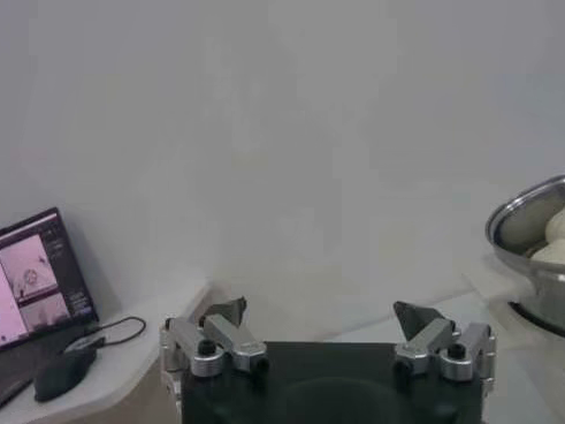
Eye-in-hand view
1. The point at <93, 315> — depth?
about 31.9 inches
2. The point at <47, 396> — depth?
about 20.8 inches
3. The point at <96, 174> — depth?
about 31.8 inches
